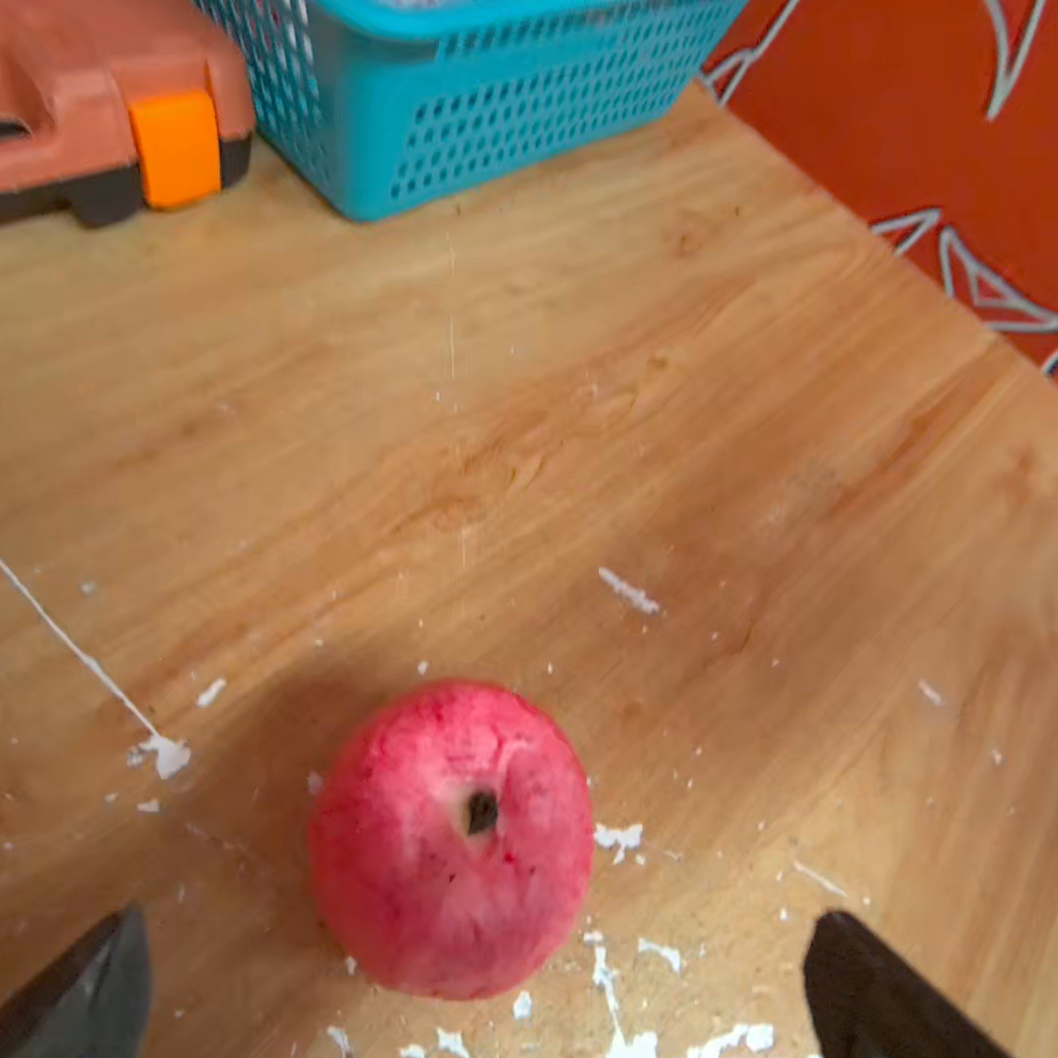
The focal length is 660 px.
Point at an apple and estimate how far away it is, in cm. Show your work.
Pixel: (449, 829)
Edge pixels: (310, 839), (593, 839)
Apparent size = 593 - 310 = 283 px
True size: about 6.5 cm
Distance = focal length * true size / apparent size = 660 * 6.5 / 283 = 15.2 cm
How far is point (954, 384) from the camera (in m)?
0.404
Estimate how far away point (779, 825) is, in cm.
23.6
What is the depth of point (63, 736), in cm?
19.1
